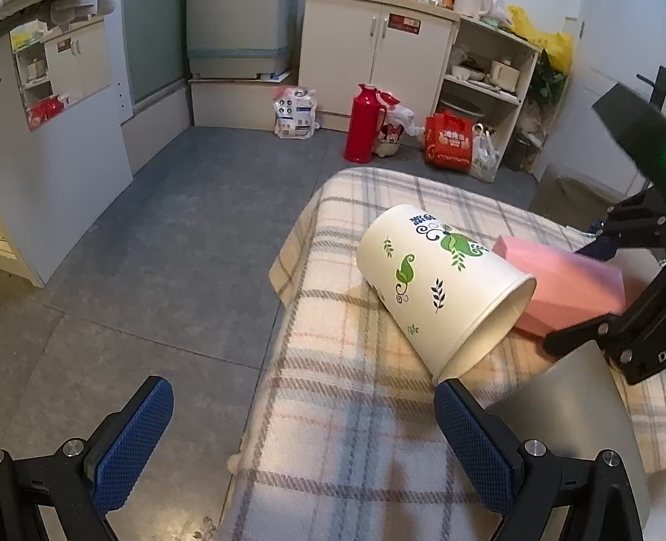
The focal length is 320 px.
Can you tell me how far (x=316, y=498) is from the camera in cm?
11.1

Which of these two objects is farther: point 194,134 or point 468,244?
point 194,134

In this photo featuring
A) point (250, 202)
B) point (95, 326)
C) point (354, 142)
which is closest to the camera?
point (95, 326)

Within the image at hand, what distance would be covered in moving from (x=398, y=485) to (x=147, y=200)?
121.5cm

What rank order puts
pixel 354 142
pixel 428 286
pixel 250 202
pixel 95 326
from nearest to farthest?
1. pixel 428 286
2. pixel 95 326
3. pixel 250 202
4. pixel 354 142

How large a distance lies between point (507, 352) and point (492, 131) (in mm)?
1912

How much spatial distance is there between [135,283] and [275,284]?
0.638m

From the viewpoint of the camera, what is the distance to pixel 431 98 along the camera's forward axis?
1.392 metres

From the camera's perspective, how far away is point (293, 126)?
1449 millimetres

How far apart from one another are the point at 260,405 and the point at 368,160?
139.7 centimetres

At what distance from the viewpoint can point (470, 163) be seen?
144.9 cm

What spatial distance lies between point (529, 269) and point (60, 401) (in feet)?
2.873

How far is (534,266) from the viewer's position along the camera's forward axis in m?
0.162

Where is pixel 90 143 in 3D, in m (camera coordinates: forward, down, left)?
(0.796, -0.456, 0.809)

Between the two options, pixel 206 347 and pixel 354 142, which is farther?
pixel 354 142

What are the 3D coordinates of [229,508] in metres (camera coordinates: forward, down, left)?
(0.105, 0.104, 0.043)

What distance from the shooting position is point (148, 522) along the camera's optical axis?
386 mm

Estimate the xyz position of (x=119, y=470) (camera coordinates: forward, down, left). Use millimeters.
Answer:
(57, 52, 55)

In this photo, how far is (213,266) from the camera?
0.856 m

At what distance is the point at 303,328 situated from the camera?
16.9 cm

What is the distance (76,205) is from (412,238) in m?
1.124

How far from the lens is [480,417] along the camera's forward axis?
0.080m

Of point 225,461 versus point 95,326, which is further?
point 95,326
